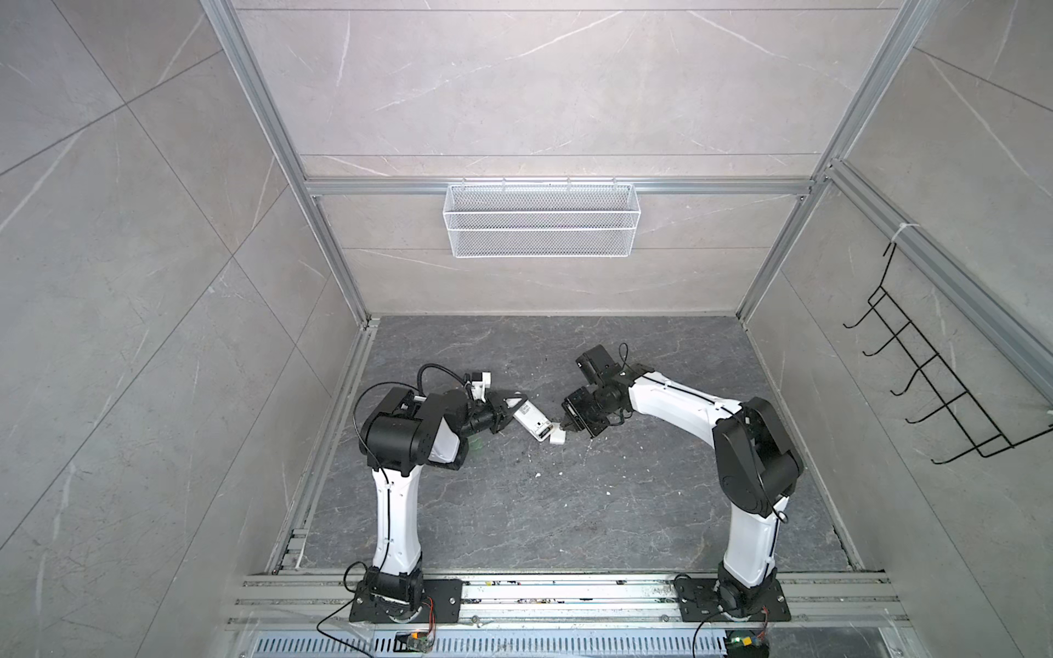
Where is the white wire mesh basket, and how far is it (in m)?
(475, 227), 0.955 m
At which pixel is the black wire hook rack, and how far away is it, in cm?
(913, 344), 73.0 cm
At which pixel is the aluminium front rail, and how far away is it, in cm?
(823, 599), 76.6 cm
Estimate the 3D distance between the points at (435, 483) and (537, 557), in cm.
27.5
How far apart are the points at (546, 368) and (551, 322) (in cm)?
17.7
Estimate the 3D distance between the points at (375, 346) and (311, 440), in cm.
30.0
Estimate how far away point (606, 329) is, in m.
1.201
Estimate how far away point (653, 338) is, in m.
1.183
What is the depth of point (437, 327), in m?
1.203
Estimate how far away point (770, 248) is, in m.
1.092
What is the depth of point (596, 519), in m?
0.853
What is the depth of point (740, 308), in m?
1.251
